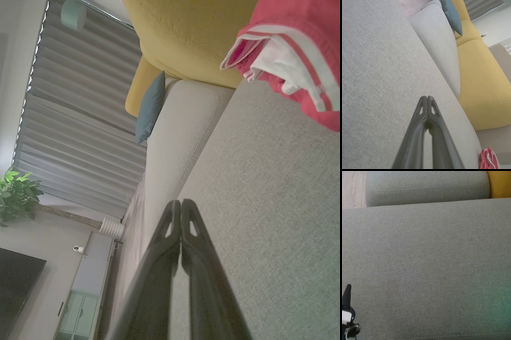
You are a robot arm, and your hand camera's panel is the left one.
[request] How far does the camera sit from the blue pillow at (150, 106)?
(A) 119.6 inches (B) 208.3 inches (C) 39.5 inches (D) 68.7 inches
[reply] D
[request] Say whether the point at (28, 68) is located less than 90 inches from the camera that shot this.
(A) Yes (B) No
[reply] B
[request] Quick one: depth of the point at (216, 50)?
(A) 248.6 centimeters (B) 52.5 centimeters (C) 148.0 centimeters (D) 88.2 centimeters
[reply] B
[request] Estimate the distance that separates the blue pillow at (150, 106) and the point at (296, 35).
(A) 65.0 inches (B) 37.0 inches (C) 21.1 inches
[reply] A
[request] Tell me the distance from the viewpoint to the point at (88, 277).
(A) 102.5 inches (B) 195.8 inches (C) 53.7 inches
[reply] A
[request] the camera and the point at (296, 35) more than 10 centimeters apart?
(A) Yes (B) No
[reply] A
